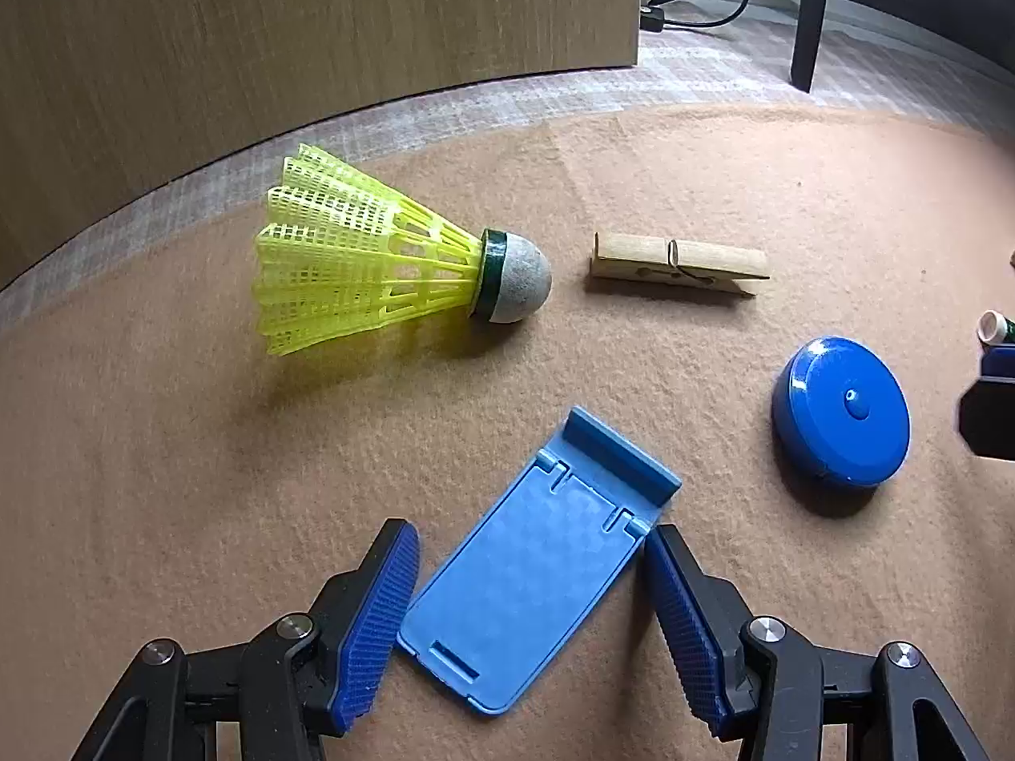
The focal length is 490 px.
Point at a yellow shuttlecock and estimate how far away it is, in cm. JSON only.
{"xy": [375, 261], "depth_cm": 11.6}
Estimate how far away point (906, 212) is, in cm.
18.6
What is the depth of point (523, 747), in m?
0.103
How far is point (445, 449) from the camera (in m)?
0.135
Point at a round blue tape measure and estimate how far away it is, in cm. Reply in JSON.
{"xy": [841, 415], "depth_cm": 12.6}
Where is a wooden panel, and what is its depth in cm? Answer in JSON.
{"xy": [272, 15], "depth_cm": 14.9}
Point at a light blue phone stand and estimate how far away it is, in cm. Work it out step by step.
Pixel: (538, 577)
Opposite edges: (483, 516), (593, 609)
Apparent span = sqrt((593 - 483)^2 + (609 - 516)^2) = 144 px
Physical span ≈ 3.6 cm
Distance from the camera = focal length * physical span / apparent span = 490 * 3.6 / 144 = 12.2 cm
